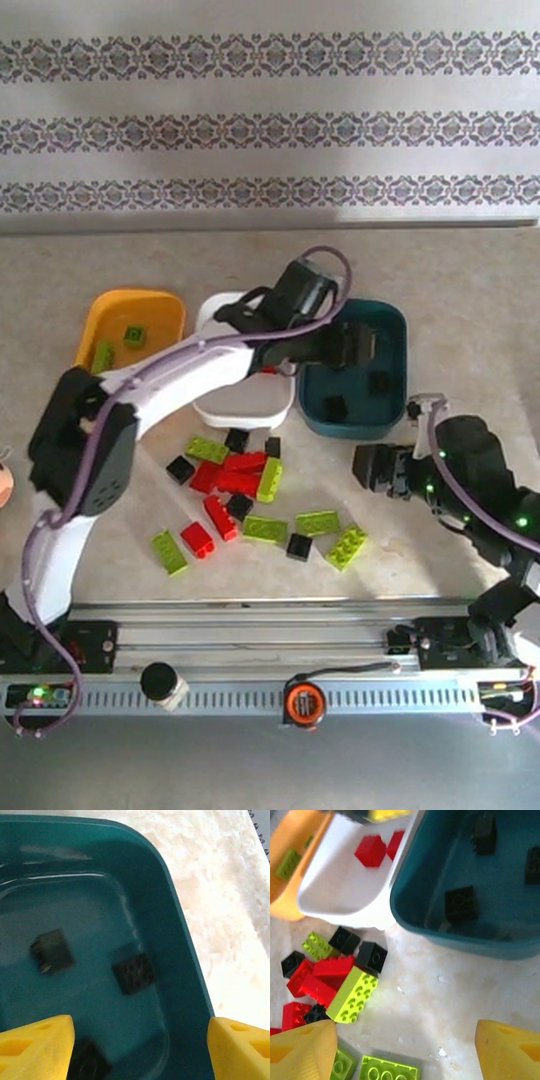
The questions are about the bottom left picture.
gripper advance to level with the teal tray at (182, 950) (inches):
4.2
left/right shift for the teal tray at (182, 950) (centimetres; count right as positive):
+3.7
